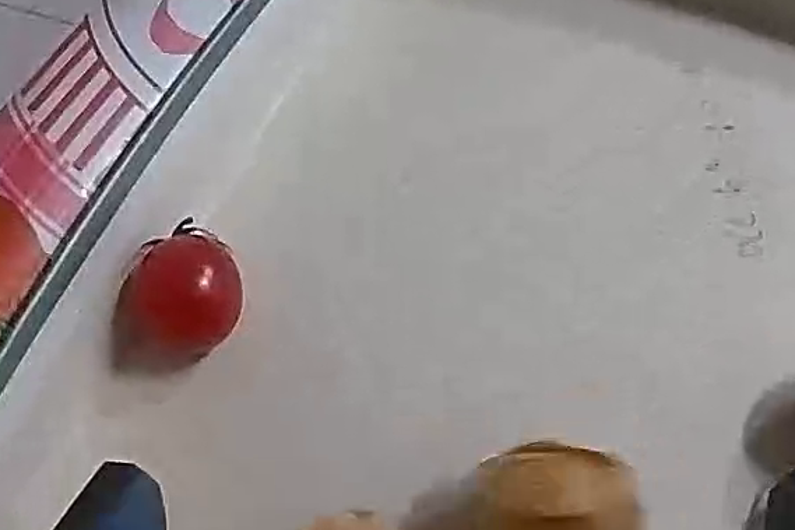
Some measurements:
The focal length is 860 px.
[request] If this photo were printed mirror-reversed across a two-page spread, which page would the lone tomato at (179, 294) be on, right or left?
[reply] Right.
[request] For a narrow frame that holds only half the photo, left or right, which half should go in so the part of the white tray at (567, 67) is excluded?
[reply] Left.
